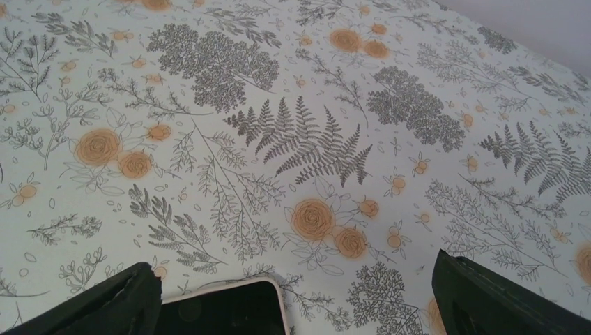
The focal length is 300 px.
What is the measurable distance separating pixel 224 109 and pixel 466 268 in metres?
0.279

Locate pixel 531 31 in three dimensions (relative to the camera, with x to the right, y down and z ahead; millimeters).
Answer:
(325, -191, 410)

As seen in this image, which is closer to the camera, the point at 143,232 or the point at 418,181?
the point at 143,232

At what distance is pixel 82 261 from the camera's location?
0.241m

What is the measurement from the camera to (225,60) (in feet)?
1.123

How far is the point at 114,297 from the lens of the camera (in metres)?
0.073

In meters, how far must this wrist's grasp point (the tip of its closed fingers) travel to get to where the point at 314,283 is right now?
0.174

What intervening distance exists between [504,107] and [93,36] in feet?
1.620

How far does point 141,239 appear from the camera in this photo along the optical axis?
0.833ft

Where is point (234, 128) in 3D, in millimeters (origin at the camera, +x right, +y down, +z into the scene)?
(-64, -43, 308)

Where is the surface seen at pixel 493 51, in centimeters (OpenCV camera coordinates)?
(27.0, -16.2, 40.8)

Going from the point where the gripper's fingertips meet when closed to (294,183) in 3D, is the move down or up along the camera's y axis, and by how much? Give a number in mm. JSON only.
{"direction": "up", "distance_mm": 21}

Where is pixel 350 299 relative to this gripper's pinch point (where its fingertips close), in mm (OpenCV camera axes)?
(45, 76, 161)

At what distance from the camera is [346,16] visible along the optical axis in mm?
399

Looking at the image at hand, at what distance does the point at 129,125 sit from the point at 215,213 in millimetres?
126

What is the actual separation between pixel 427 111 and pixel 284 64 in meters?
0.177

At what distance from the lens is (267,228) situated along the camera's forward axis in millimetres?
271

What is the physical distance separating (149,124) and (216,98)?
72 mm

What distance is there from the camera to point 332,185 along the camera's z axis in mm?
296

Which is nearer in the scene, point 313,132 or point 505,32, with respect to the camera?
point 313,132

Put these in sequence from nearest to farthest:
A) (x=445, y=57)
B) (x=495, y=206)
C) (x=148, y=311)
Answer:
(x=148, y=311)
(x=495, y=206)
(x=445, y=57)

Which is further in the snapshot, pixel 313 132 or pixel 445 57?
pixel 445 57

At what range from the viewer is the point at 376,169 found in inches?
12.21

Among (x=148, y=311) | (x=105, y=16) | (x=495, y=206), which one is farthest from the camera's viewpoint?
(x=105, y=16)

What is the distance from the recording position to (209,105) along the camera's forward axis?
1.035 feet

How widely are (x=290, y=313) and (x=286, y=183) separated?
11.5cm

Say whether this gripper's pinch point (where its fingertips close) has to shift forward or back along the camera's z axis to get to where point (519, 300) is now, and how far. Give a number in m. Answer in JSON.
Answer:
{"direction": "back", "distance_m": 0.030}
